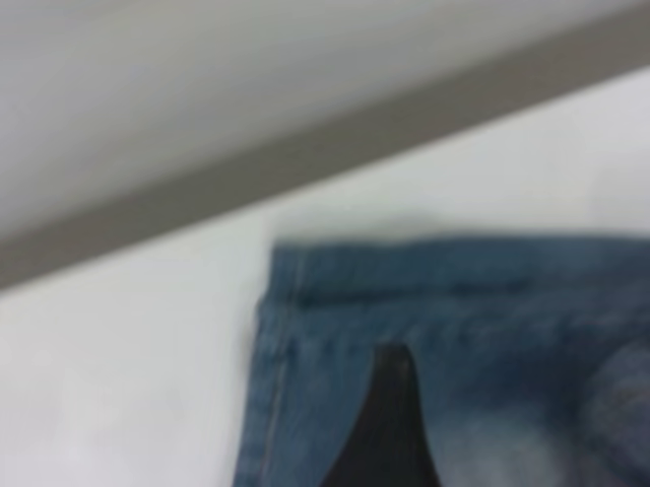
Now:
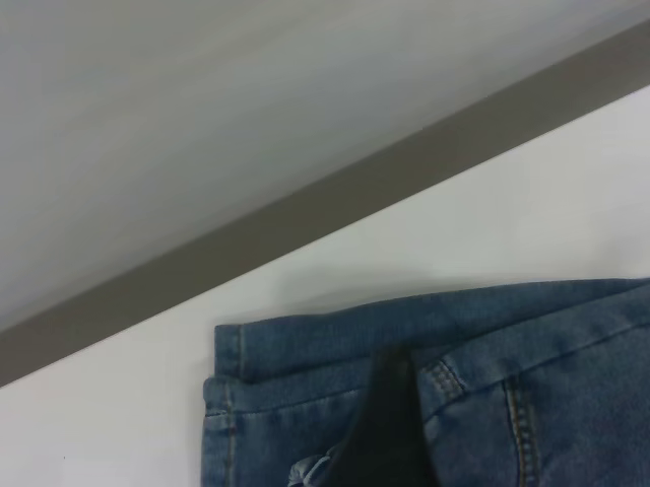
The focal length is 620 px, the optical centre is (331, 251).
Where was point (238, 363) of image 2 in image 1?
[292, 286]
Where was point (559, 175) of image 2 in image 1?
out of view
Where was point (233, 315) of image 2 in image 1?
[291, 234]
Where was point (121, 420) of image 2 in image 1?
[164, 333]
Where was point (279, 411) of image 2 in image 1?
[335, 341]
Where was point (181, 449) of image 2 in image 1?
[226, 370]
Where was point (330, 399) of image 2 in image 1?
[391, 333]
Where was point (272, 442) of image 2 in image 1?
[324, 373]
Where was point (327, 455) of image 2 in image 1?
hidden
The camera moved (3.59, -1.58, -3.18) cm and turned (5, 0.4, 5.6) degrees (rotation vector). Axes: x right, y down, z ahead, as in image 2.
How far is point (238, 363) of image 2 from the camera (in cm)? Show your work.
Match in image 1: (292, 286)
Lens distortion: small
Without the rotation = (292, 286) rotated by (-5, -0.4, -5.6) degrees = (294, 345)
Parallax in x = 294 − 238 = 56 px
Pixels from centre = 294 − 331 = -37 px
Depth = (focal length × move right − pixels from centre × move ahead) / parallax = (620 × 3.59 − (-37) × (-3.18)) / 56 = (2225.8 − 117.66) / 56 = 2108.14 / 56 = 37.6 cm
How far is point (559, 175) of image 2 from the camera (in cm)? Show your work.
Match in image 1: out of view, so can't triangulate
Estimated depth ≈ 38.9 cm
